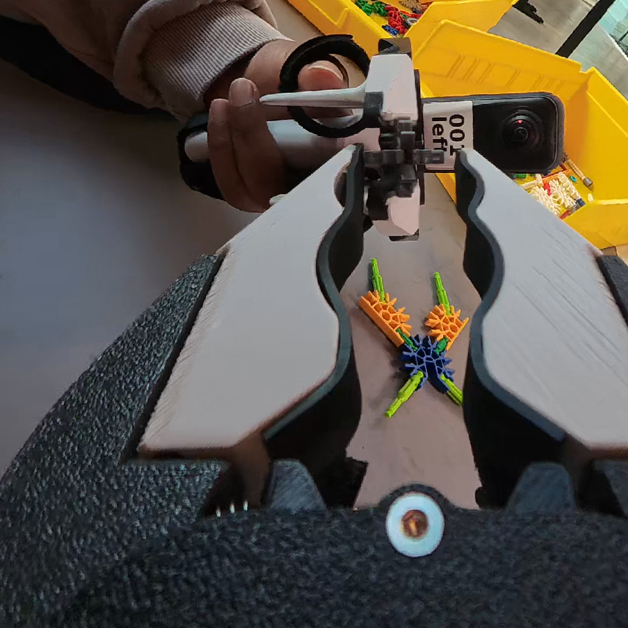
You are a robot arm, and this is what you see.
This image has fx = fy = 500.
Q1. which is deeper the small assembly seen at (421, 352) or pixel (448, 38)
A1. Pixel (448, 38), it's more distant.

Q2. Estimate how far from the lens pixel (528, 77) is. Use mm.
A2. Close to 476 mm.

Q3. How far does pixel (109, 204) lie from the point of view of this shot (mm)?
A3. I'd say 285 mm.

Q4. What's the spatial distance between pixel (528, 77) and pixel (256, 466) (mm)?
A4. It's about 546 mm.

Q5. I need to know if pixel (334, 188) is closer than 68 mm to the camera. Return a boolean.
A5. False

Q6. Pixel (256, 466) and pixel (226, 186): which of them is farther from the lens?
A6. Probably pixel (226, 186).

